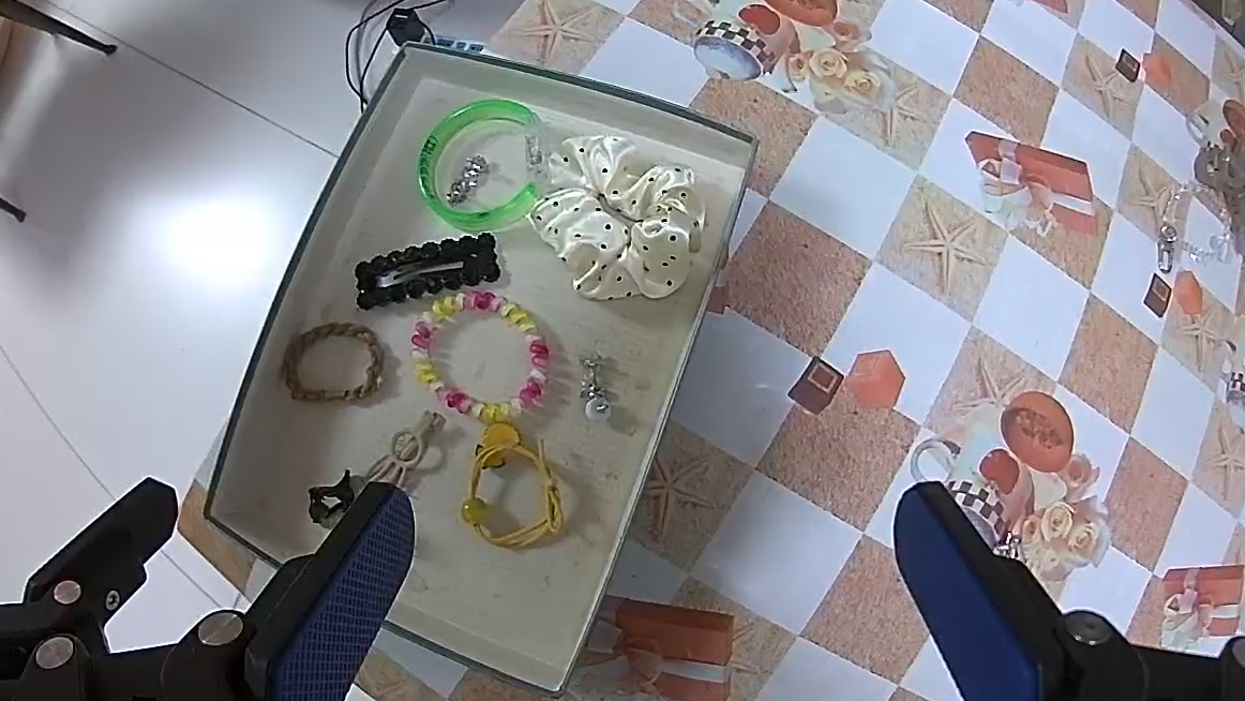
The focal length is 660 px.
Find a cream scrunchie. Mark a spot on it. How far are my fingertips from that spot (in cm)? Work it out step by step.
Where the fingertips would meet: at (657, 495), depth ≈ 12.9 cm
Cream scrunchie: at (624, 223), depth ≈ 33.6 cm
Forward = object depth - fingertip depth = 33.6 - 12.9 = 20.7 cm
Right of the fingertips ≈ -1.5 cm
Down from the fingertips ≈ -8.2 cm
Distance = sqrt(forward^2 + right^2 + down^2) = sqrt(20.7^2 + (-1.5)^2 + (-8.2)^2) = 22.3 cm
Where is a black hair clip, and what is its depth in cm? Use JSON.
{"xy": [463, 262], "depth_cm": 33.7}
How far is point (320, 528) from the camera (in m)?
0.308
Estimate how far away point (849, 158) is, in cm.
35.8
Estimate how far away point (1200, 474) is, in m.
0.308
